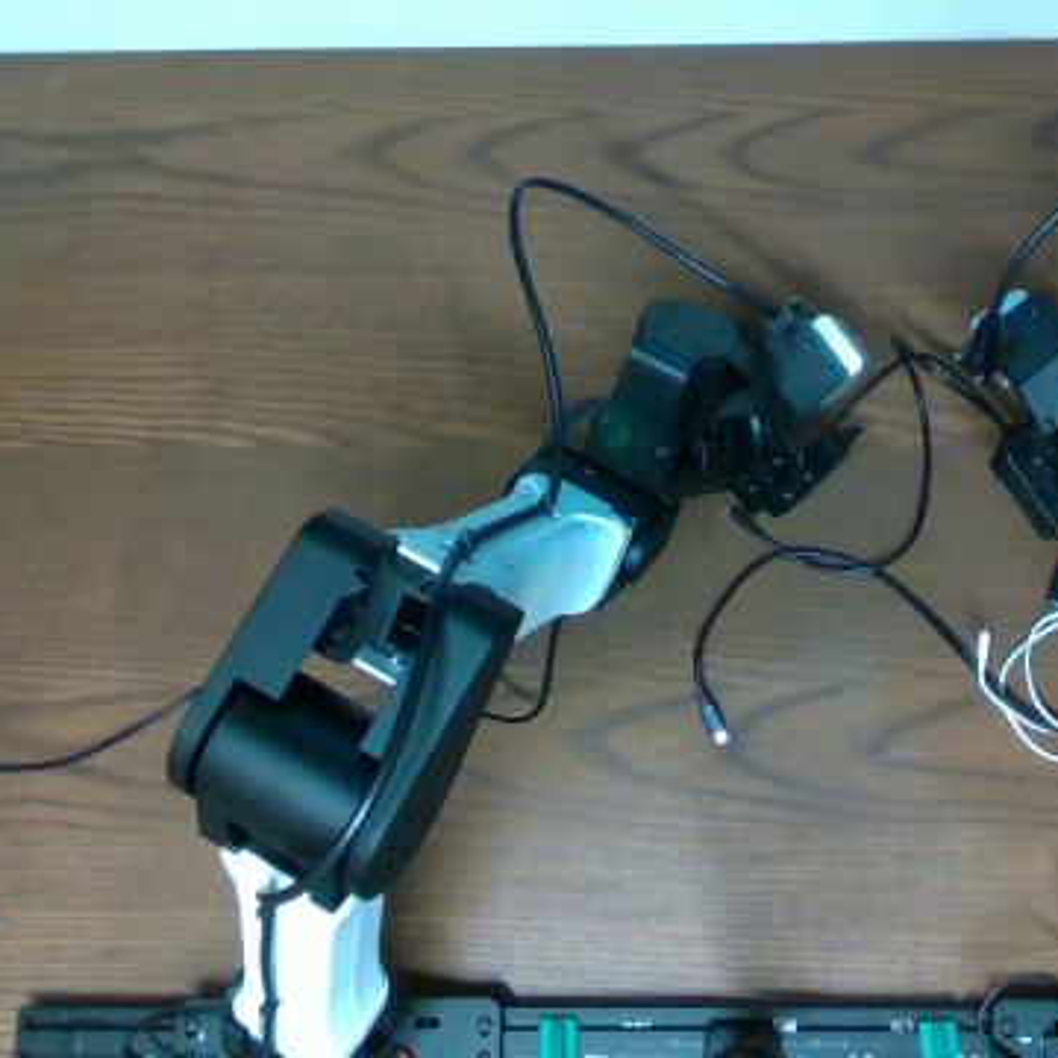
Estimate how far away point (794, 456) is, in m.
0.81
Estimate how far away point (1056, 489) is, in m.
0.76
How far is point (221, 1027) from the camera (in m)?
0.68
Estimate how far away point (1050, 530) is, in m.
0.76
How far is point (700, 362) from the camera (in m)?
0.71
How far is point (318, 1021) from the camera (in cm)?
63.3
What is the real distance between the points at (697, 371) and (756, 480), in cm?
14.5
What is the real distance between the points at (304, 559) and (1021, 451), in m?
0.42
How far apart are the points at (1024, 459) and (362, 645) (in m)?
0.40
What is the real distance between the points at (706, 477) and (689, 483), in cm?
1.6
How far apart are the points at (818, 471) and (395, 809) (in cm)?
42.8
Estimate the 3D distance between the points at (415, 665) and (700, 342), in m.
0.29
